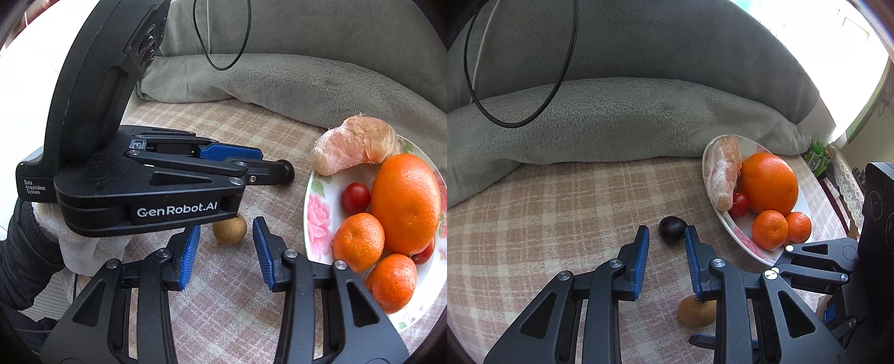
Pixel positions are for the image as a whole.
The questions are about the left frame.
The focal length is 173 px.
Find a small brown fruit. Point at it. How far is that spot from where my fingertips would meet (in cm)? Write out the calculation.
Where the fingertips would meet: pixel (225, 224), depth: about 12.9 cm
Small brown fruit: pixel (229, 230), depth: about 12.0 cm
Ahead = object depth - fingertip depth = 12.0 - 12.9 = -0.9 cm
Right of the fingertips: about 0.3 cm
Down from the fingertips: about 0.2 cm
Total distance = sqrt(ahead^2 + right^2 + down^2) = sqrt((-0.9)^2 + 0.3^2 + 0.2^2) = 1.0 cm
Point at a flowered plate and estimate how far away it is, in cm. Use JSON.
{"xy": [314, 224], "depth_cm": 9.8}
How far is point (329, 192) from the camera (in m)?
0.112
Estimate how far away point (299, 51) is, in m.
0.157
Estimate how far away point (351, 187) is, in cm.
10.5
